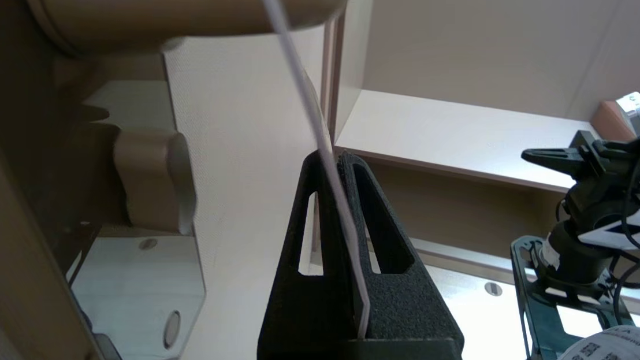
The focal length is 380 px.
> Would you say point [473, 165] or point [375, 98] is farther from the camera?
point [375, 98]
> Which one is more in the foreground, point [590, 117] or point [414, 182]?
point [590, 117]
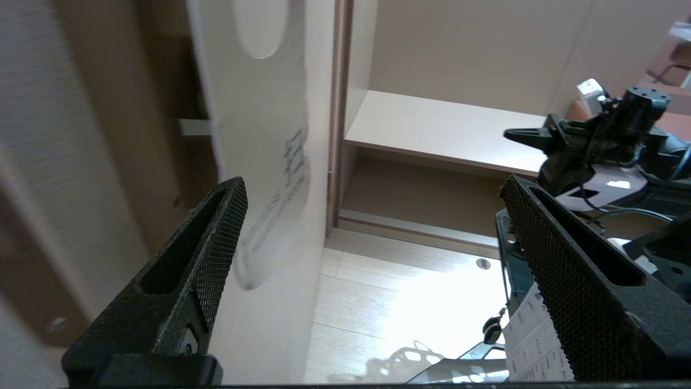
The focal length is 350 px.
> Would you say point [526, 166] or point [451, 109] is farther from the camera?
point [451, 109]
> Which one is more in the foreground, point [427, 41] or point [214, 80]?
point [214, 80]
